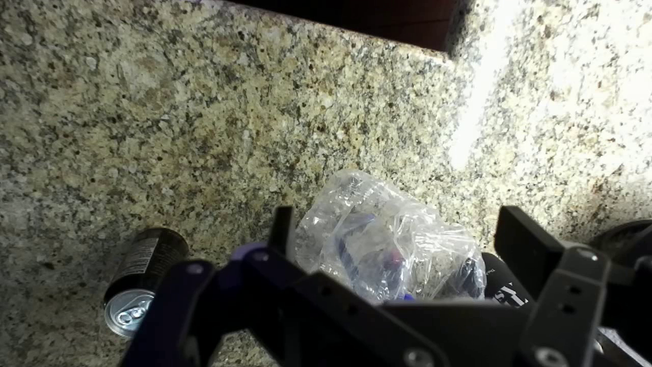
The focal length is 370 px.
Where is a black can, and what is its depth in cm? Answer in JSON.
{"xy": [142, 270], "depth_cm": 35.7}
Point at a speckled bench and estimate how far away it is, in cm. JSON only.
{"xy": [204, 128], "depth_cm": 42.0}
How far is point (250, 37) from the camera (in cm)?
39.8
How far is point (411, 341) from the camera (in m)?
0.073
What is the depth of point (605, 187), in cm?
58.2
